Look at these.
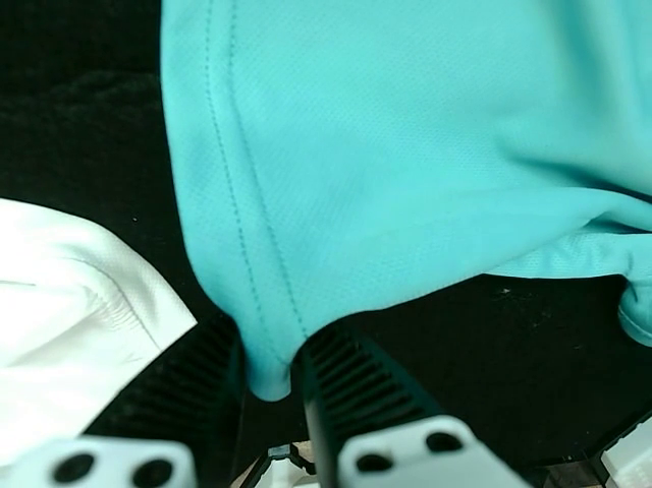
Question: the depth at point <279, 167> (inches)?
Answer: 5.4 in

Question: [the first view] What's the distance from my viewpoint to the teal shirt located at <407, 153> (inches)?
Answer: 6.1 in

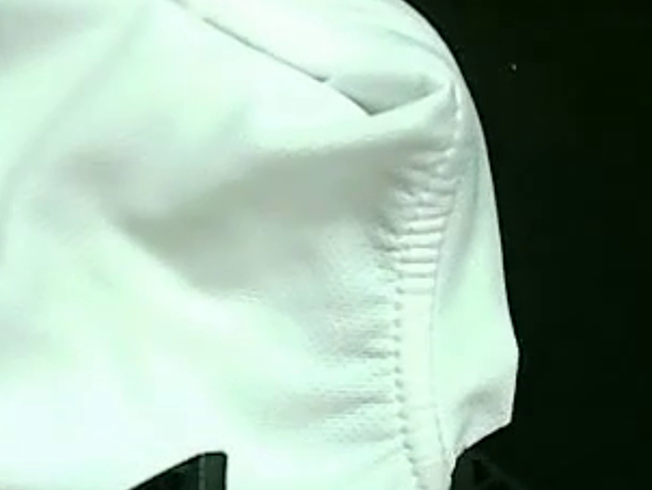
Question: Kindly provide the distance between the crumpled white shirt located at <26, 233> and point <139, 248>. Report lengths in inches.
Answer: 0.8 in

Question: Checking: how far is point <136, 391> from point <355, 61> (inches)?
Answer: 2.8 in

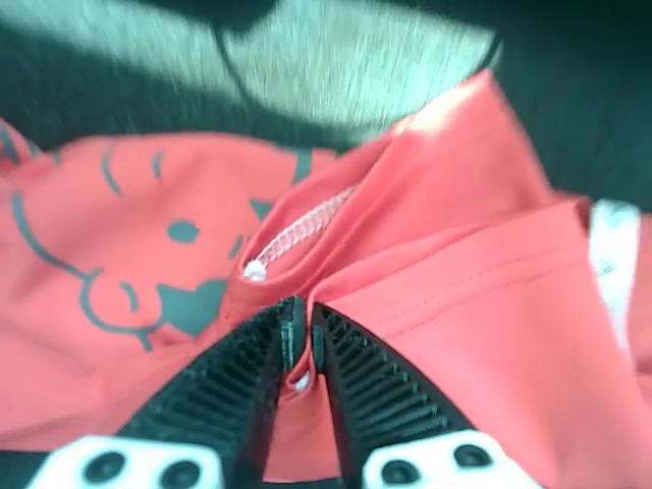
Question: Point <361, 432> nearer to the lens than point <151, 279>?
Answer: Yep

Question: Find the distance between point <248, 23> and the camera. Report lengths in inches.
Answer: 6.1 in

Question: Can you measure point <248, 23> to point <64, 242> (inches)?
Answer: 3.7 in

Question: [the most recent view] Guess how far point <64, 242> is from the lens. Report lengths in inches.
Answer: 5.6 in

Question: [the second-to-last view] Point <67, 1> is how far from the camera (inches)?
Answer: 6.8 in

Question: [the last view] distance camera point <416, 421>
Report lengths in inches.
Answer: 3.4 in

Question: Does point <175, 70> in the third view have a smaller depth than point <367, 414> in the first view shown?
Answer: Nope

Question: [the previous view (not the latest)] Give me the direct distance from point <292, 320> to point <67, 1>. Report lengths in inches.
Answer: 2.7 in

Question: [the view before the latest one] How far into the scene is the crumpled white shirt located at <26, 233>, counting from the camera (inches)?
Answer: 6.8 in

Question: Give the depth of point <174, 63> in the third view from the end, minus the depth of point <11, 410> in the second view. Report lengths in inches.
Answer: -1.5 in

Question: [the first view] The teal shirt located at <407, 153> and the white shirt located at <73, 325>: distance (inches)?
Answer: 5.2 in

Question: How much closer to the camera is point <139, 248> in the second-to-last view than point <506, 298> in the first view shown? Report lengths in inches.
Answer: 1.4 in

